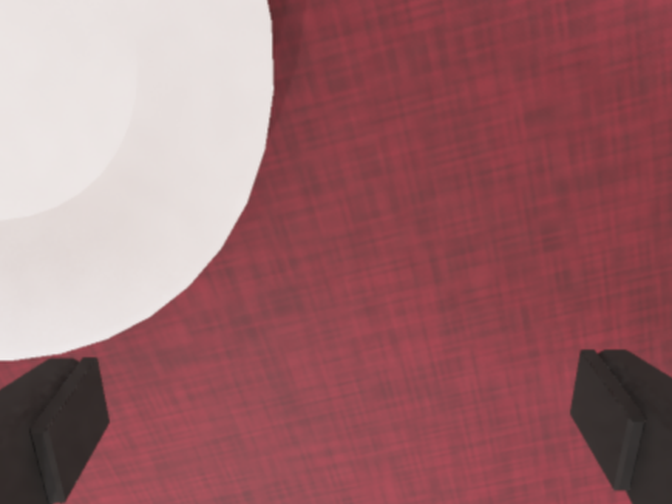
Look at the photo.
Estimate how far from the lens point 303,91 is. 167 millimeters
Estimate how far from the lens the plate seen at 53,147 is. 171 millimeters
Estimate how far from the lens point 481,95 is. 166 millimeters
